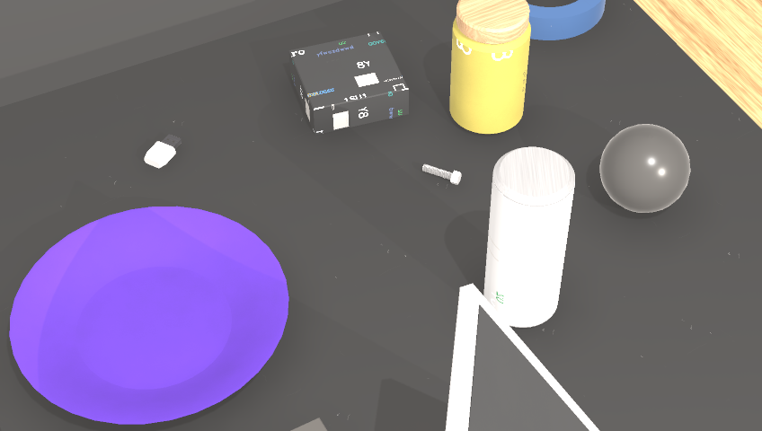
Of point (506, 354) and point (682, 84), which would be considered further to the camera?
point (682, 84)

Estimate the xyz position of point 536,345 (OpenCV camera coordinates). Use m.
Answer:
(0.108, 0.091, 0.918)

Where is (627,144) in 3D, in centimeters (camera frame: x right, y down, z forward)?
(18.1, -5.2, 96.4)

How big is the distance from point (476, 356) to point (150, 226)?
37.3cm

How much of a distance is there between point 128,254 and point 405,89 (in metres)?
0.26

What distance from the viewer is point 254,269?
94.6 centimetres

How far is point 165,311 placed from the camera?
3.074 ft

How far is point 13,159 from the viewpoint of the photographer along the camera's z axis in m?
1.05

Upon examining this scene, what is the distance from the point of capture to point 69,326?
92.6 centimetres

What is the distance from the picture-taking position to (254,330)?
913mm

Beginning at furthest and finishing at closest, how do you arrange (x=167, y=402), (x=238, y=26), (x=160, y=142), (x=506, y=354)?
(x=238, y=26) > (x=160, y=142) > (x=167, y=402) > (x=506, y=354)

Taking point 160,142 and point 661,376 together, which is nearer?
point 661,376

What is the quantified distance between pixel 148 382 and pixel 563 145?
1.255ft

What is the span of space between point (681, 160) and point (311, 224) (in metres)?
0.28

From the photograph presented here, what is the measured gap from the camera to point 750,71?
2.52 m

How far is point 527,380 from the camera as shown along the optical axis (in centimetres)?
72.3

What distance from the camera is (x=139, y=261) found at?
966 millimetres
